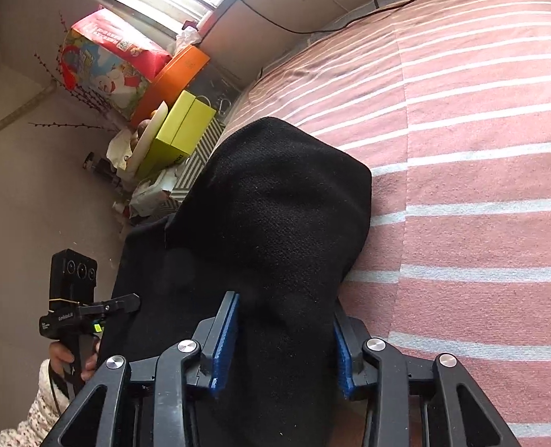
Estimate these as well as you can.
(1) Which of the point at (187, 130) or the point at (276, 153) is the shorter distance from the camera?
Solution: point at (276, 153)
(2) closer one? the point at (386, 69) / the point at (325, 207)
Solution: point at (325, 207)
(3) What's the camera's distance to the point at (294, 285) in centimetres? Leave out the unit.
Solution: 10.4
